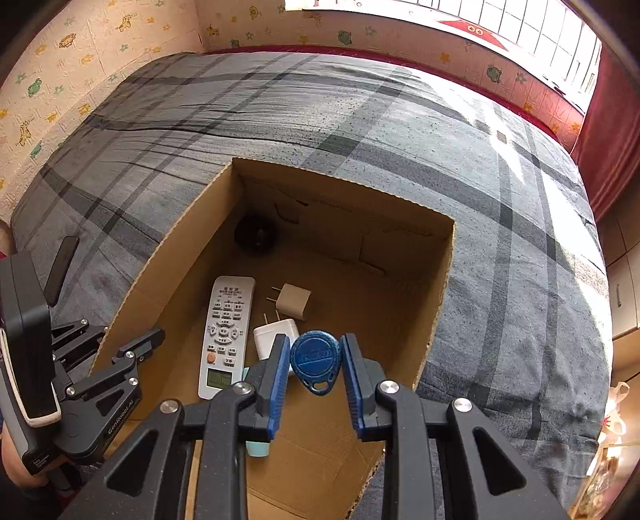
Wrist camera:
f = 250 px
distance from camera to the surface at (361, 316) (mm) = 256
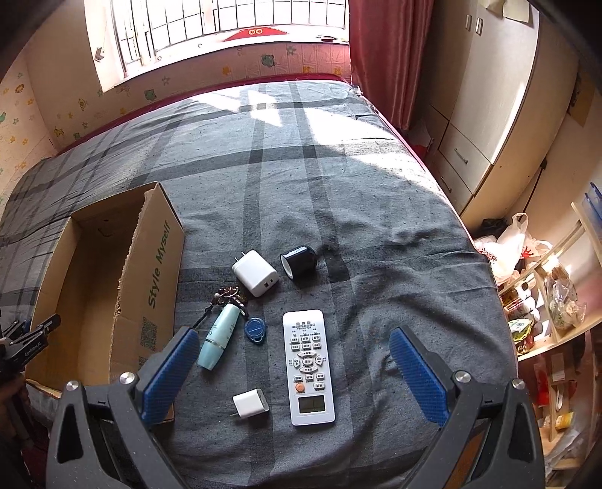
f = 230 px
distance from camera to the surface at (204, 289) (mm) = 307
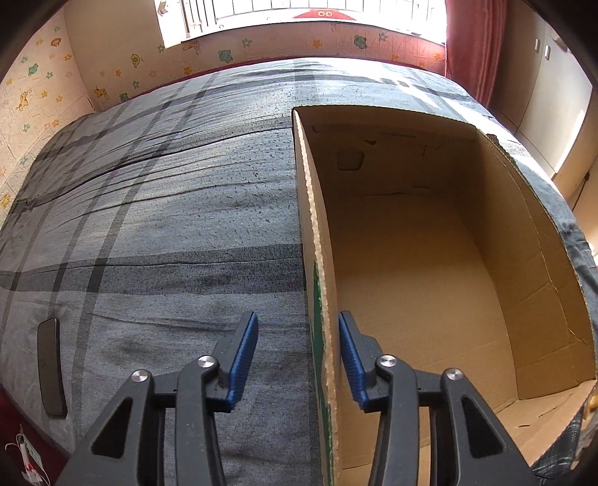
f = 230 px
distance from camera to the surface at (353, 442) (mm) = 136
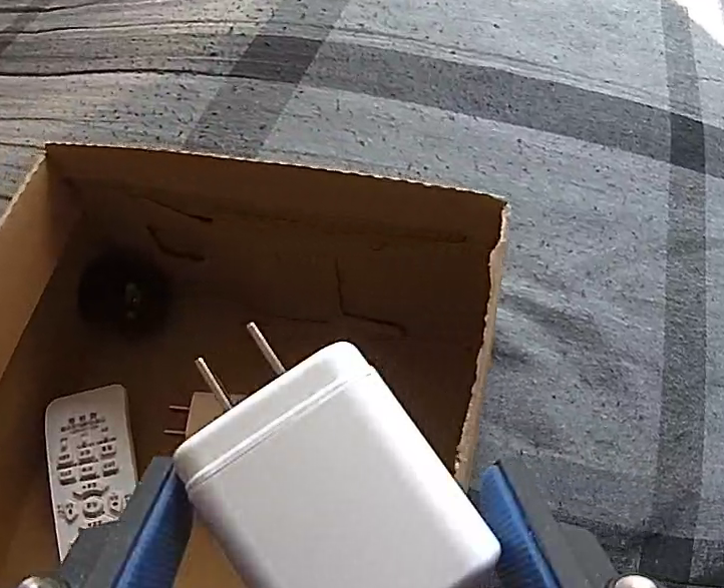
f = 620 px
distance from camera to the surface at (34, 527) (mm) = 275
